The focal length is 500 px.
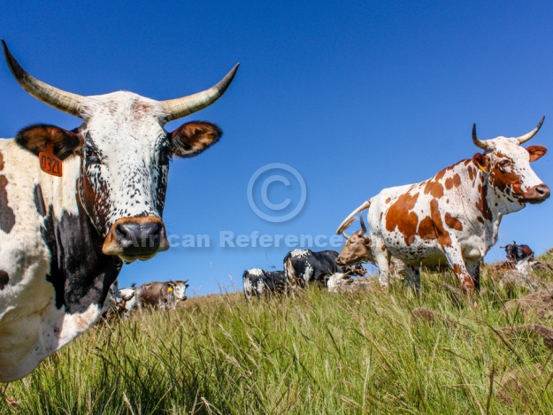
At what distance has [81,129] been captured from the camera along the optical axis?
325 centimetres

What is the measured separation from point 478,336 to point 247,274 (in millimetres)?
16052

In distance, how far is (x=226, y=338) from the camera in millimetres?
4589

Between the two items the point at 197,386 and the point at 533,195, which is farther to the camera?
the point at 533,195

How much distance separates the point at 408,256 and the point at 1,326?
6432mm

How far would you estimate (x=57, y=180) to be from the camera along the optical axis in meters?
3.13

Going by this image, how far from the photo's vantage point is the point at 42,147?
3086mm

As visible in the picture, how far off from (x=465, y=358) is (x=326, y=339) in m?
1.27

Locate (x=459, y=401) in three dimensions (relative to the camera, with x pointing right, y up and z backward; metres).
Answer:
(0.99, -1.05, -2.72)

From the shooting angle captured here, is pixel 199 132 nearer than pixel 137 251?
No

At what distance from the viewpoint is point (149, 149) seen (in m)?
3.08

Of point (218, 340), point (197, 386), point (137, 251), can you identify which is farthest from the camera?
point (218, 340)

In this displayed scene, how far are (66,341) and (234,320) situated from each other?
256cm

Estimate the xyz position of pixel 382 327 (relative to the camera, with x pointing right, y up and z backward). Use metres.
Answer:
(0.83, -0.94, -3.91)

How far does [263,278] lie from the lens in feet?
62.7

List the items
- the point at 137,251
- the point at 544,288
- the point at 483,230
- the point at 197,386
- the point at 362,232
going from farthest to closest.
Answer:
the point at 362,232 > the point at 483,230 > the point at 544,288 > the point at 197,386 > the point at 137,251

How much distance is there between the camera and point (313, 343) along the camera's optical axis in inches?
149

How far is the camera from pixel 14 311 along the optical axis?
8.81 feet

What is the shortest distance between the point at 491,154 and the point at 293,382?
16.8 ft

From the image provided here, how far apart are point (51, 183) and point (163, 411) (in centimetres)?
165

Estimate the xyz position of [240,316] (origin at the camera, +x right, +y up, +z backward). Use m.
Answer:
(-0.40, -1.21, -5.58)

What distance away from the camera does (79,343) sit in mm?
5128

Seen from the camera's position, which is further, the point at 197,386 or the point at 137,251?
the point at 197,386
